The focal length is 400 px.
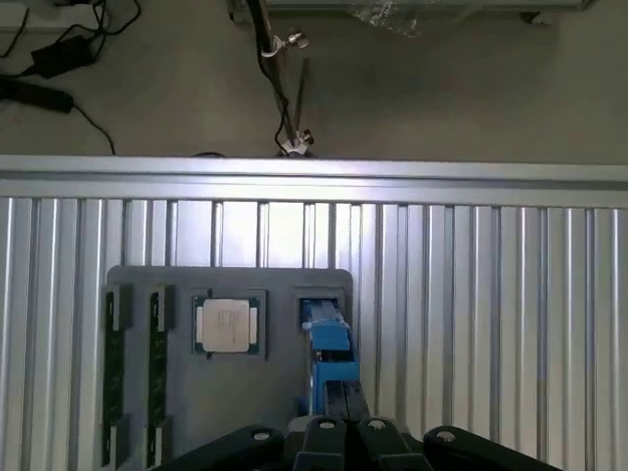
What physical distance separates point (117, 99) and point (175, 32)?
0.914 ft

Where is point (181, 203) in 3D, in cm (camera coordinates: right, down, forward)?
(-11.4, -2.8, 33.8)

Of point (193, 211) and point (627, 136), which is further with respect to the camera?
point (627, 136)

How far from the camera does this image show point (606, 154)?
3.941ft

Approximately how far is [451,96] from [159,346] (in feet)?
3.851

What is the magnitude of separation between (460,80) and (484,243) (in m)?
1.052

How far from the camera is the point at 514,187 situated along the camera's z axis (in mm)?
339

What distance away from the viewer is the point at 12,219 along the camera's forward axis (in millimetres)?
338

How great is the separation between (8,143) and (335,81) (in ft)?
3.377

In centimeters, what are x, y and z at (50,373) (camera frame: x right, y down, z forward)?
(-22.5, 11.8, 33.1)

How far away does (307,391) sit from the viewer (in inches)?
12.37

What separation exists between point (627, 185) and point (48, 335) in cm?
51.4

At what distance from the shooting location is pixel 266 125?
1.212 meters

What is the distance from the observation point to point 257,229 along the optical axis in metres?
0.337

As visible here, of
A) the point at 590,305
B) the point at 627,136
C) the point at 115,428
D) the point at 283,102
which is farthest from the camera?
the point at 627,136

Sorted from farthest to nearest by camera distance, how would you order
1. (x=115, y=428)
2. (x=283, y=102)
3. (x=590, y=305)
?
(x=283, y=102), (x=590, y=305), (x=115, y=428)

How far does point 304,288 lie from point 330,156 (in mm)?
927

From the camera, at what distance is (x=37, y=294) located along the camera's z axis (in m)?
0.334

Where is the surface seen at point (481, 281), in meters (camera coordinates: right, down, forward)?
(0.142, 0.039, 0.334)

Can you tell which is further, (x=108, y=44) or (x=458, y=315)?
(x=108, y=44)

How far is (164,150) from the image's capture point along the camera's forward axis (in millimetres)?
1204

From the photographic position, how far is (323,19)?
1229mm

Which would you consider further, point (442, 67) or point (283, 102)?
point (442, 67)
